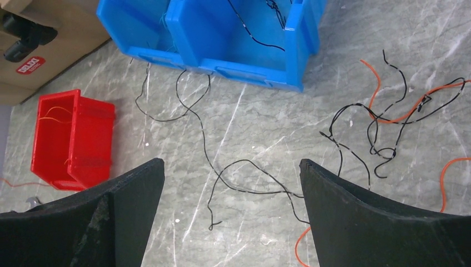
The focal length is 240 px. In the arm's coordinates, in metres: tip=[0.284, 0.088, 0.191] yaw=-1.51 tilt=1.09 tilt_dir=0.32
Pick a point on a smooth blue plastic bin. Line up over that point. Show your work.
Smooth blue plastic bin: at (131, 18)
Going straight down, the gripper lands at: (297, 167)
Gap right in the image ≈ -0.241 m
Gap up in the image ≈ 0.237 m
Image right, in the arm's axes = (cos(yaw), sin(yaw)) = (cos(-1.51), sin(-1.51)) = (0.061, -0.998)
Image up, in the arm's axes = (-sin(yaw), cos(yaw)) = (0.998, 0.061)
Move = gap right × image right + gap up × image up = -0.241 × (0.061, -0.998) + 0.237 × (0.998, 0.061) = (0.222, 0.255) m
Goal = tip + move = (0.284, 0.088) + (0.222, 0.255) = (0.506, 0.343) m
Length of the move = √(0.222² + 0.255²) = 0.338 m
Lined up before the move (within 0.02 m)? 0.338 ≥ 0.02, so no
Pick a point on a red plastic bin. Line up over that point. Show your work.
Red plastic bin: at (71, 162)
Going straight down, the gripper lands at: (297, 167)
Gap right in the image ≈ -0.344 m
Gap up in the image ≈ 0.006 m
Image right, in the arm's axes = (cos(yaw), sin(yaw)) = (cos(-1.51), sin(-1.51)) = (0.061, -0.998)
Image up, in the arm's axes = (-sin(yaw), cos(yaw)) = (0.998, 0.061)
Move = gap right × image right + gap up × image up = -0.344 × (0.061, -0.998) + 0.006 × (0.998, 0.061) = (-0.015, 0.344) m
Goal = tip + move = (0.284, 0.088) + (-0.015, 0.344) = (0.269, 0.432) m
Length of the move = √((-0.015)² + 0.344²) = 0.344 m
Lined up before the move (within 0.02 m)? 0.344 ≥ 0.02, so no
